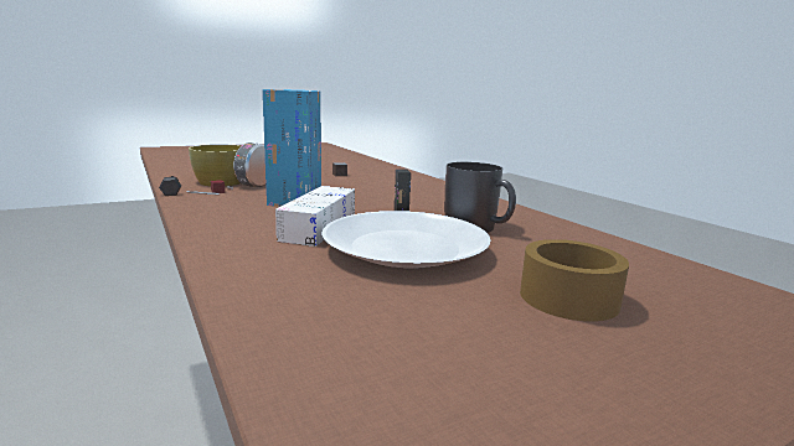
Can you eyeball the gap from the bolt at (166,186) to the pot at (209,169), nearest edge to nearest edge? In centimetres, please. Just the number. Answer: 4.1
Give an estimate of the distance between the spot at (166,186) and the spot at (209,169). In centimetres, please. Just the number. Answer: 9.3
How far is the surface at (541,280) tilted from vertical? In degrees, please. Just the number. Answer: 0
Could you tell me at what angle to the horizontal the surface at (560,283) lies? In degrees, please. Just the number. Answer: 90
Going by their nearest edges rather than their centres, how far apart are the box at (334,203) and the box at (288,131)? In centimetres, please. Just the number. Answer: 3.3
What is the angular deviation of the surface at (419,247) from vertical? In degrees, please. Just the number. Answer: 90
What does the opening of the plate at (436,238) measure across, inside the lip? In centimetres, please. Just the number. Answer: 20.2
